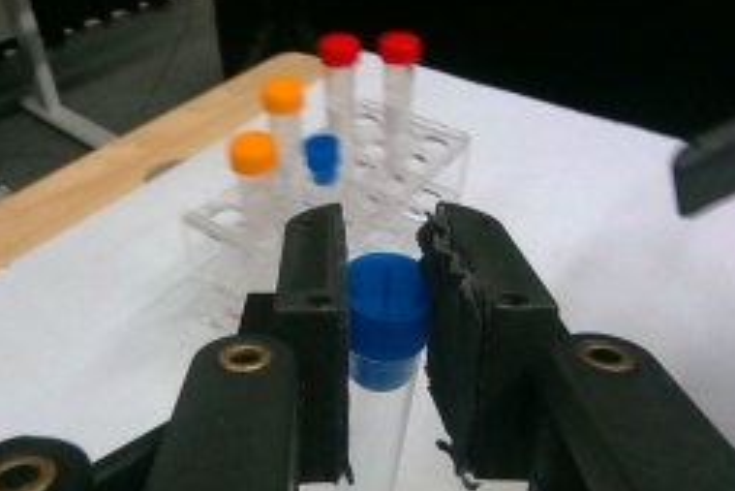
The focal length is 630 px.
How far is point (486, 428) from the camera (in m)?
0.080
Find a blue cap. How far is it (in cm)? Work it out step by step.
Pixel: (384, 274)
Opposite edges: (387, 254), (387, 387)
Apparent size = 387 - 254 = 133 px
Actual size ≈ 2.2 cm
Depth = focal length · actual size / apparent size = 630 · 2.2 / 133 = 10.4 cm
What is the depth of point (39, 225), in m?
0.457
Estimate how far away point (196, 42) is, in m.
2.236
